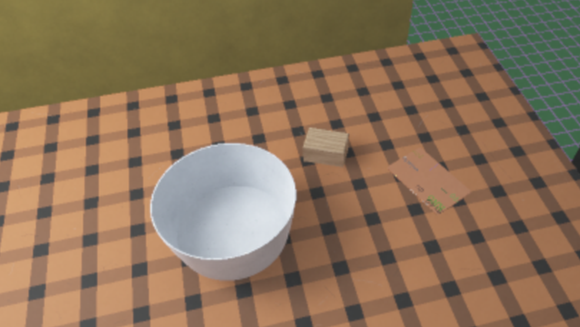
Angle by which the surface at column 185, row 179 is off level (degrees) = 80
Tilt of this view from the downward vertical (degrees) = 41
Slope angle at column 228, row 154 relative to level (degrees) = 82
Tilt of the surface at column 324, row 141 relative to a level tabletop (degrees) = 1
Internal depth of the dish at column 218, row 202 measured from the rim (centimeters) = 6
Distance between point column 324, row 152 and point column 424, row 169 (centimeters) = 12
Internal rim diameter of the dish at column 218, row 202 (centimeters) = 14
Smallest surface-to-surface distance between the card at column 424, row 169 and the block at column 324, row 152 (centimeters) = 5
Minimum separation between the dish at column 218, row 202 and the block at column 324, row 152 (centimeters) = 6
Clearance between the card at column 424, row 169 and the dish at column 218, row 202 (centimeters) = 13
